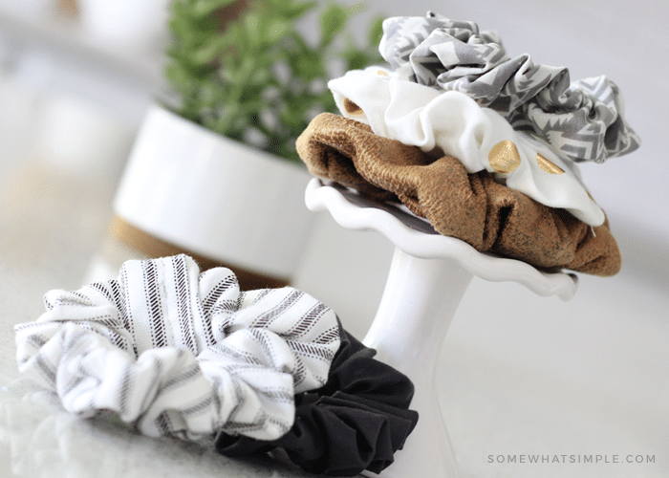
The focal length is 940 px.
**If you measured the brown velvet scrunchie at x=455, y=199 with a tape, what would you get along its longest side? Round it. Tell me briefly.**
It measures roughly 4 in.

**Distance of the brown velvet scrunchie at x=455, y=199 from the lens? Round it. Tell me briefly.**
The depth is 11 in.

